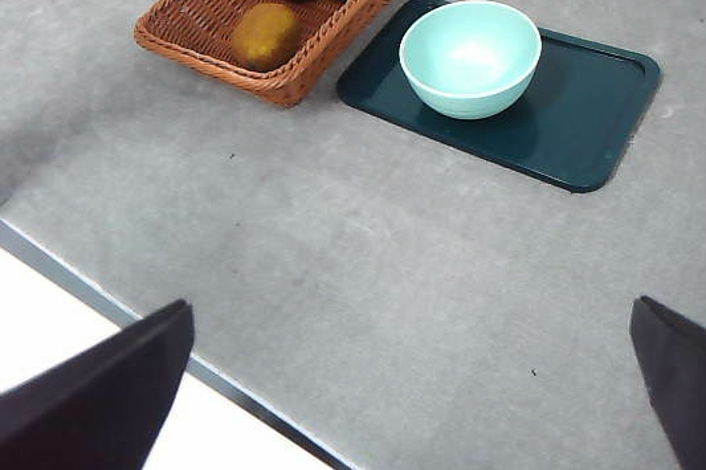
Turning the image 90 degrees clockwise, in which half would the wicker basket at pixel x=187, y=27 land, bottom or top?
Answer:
Top.
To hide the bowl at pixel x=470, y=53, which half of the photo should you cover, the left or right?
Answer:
Right.
